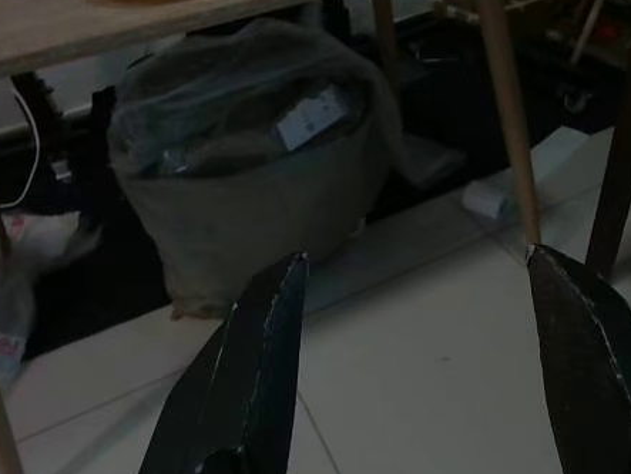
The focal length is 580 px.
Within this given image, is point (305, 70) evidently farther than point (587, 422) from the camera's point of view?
Yes

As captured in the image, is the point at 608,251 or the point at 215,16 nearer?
the point at 215,16

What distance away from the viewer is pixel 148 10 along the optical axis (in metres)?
0.62

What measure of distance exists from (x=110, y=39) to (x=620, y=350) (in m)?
0.61

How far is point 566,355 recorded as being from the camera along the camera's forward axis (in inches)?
3.61

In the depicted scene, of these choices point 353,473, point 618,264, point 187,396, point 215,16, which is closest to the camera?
point 187,396

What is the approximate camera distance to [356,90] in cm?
100.2

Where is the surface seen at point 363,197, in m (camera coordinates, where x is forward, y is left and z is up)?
(1.095, -0.093, 0.077)

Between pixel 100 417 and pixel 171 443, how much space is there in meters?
1.04

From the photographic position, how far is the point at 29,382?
1.09 m

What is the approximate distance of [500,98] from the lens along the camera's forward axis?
0.95 meters

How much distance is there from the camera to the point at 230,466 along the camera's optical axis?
0.231ft

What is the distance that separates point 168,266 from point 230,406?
1068 mm

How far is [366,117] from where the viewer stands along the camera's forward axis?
1.00 meters

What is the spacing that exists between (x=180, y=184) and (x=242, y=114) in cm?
15.0

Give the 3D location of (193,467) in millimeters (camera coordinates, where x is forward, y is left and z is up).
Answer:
(68, 14, -26)

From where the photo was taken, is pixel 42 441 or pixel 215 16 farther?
pixel 42 441

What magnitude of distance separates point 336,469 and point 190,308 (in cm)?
43.0

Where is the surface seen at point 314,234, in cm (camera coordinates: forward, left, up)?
(104.4, 0.1, 0.7)

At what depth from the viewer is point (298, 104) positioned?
0.91 metres

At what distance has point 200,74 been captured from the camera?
101.8 centimetres

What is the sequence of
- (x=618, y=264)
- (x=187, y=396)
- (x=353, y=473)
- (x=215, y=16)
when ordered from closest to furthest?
(x=187, y=396)
(x=215, y=16)
(x=353, y=473)
(x=618, y=264)

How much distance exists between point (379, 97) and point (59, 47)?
0.61m
